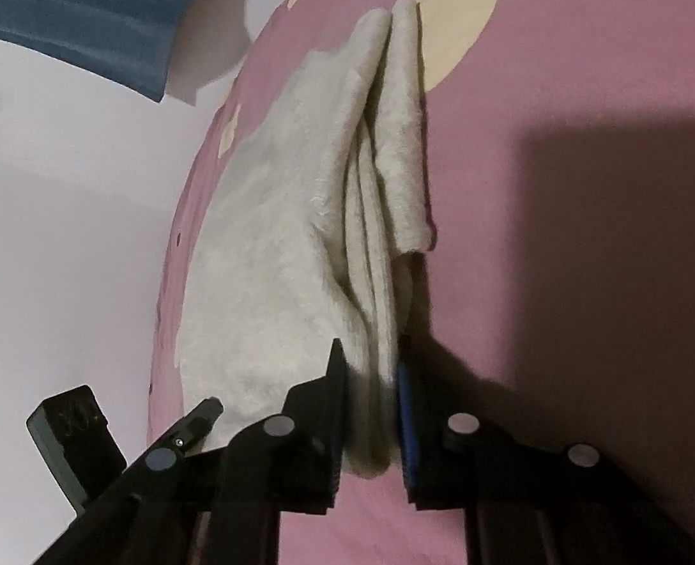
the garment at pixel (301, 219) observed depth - 6.0 inches
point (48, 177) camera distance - 38.0 inches
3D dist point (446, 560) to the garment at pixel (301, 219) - 5.2 inches
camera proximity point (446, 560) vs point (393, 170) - Point (446, 560)
